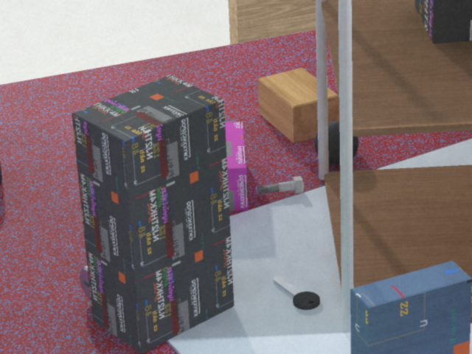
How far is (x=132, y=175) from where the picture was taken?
3.614 ft

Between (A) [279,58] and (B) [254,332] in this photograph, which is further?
(A) [279,58]

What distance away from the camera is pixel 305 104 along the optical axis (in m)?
1.446

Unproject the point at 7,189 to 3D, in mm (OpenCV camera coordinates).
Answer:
(-202, 11, 1405)

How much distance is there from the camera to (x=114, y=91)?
157.4 cm

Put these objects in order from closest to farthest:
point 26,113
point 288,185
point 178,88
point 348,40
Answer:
point 348,40 → point 178,88 → point 288,185 → point 26,113

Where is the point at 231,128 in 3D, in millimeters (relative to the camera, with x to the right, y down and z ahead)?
(-4, -43, 1400)

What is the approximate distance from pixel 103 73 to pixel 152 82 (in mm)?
455

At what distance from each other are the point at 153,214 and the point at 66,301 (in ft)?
0.504

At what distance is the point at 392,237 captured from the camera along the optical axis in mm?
1291

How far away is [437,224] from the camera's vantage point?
51.43 inches

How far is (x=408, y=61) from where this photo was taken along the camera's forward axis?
3.944 ft

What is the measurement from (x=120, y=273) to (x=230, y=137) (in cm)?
26.7

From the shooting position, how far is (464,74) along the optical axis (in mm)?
1178

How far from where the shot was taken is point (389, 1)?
130.7 centimetres

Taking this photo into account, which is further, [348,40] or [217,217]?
[217,217]

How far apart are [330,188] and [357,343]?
0.267 meters
